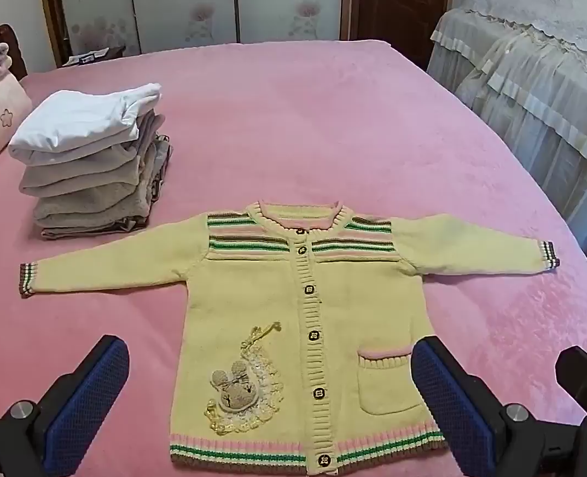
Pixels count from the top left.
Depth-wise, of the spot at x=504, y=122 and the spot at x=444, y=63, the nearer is the spot at x=504, y=122.
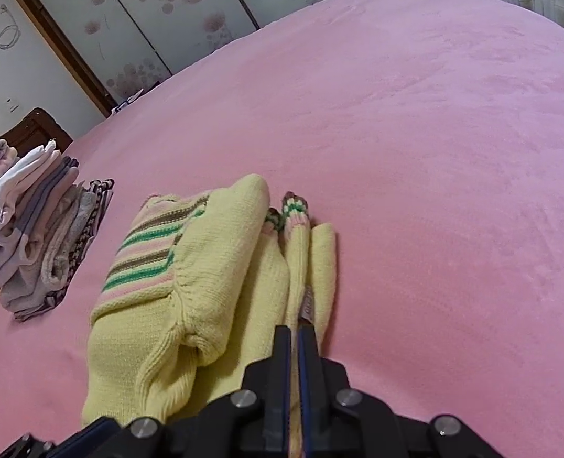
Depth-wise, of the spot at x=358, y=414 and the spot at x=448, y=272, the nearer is the spot at x=358, y=414.
